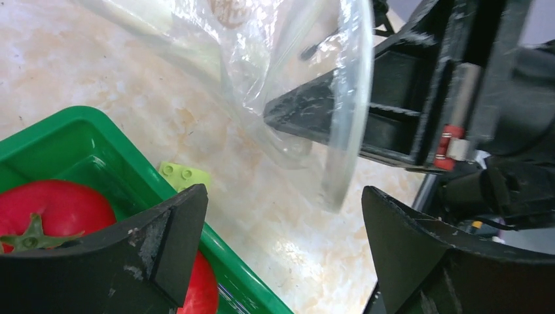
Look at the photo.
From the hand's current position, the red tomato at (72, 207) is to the left.
